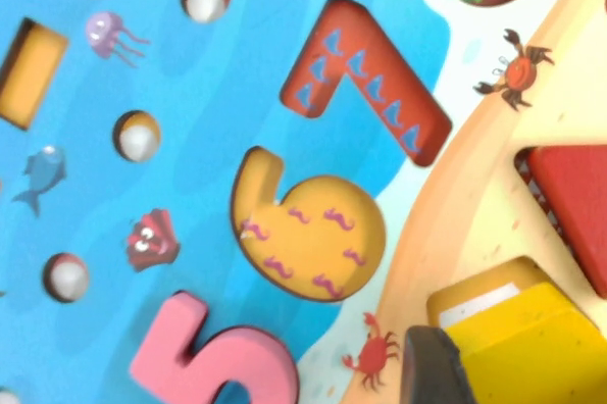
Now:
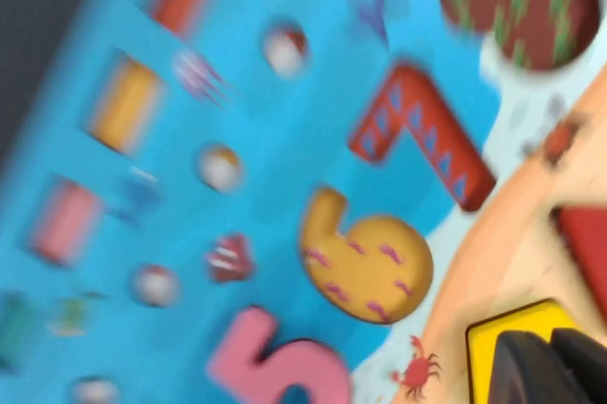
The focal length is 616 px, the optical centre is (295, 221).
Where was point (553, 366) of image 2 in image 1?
on the gripper
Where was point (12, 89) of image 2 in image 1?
out of view
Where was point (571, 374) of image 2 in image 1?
on the gripper
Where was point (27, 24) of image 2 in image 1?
out of view
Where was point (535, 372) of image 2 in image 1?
on the gripper
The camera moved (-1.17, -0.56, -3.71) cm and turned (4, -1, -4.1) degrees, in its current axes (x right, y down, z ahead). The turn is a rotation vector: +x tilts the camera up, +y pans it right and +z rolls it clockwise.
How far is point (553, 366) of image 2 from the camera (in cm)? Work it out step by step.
Same point in image 1: it moves with the camera, so can't triangulate
Depth by eye ≈ 9.7 cm
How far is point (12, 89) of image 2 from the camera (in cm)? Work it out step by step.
Same point in image 1: out of view, so can't triangulate
Depth by eye ≈ 18.3 cm
